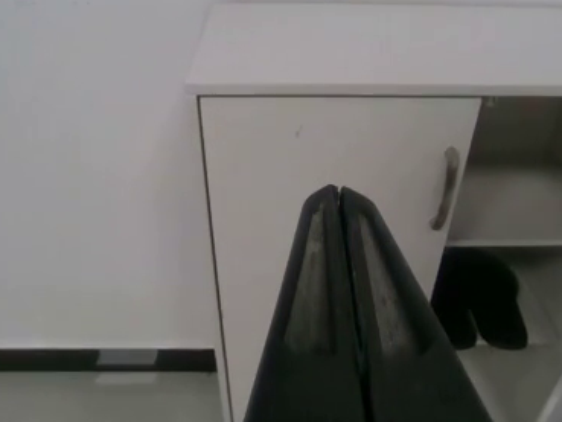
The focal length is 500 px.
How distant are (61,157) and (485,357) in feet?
2.74

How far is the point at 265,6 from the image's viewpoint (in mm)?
629

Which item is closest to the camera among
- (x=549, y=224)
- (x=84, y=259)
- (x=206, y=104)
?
(x=206, y=104)

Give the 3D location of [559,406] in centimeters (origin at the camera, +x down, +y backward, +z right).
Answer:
(29.7, -73.1, 42.5)

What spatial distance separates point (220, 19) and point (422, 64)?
24.8 cm

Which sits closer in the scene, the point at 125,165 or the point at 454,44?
the point at 454,44

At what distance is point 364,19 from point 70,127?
0.44 meters

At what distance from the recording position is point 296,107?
1.460 ft

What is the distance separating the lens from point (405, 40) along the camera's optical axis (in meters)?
0.53

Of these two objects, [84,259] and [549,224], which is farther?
[84,259]

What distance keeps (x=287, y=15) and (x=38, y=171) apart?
0.45m

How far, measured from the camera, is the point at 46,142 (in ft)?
2.46

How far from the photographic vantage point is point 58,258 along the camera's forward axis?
89.1 centimetres

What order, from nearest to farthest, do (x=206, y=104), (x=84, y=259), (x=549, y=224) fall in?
(x=206, y=104) → (x=549, y=224) → (x=84, y=259)

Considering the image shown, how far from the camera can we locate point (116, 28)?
0.65 meters

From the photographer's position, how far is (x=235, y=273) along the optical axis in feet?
1.90

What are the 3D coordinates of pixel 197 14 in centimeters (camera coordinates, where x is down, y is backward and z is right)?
(-25.0, -64.5, -10.6)

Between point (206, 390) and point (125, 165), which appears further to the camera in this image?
point (206, 390)

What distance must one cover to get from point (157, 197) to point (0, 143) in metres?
0.24

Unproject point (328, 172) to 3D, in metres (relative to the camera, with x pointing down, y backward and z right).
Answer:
(-0.037, -0.491, 0.047)

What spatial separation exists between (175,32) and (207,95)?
0.27 metres

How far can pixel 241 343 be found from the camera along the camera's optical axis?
67.7 cm

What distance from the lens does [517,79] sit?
0.44 metres
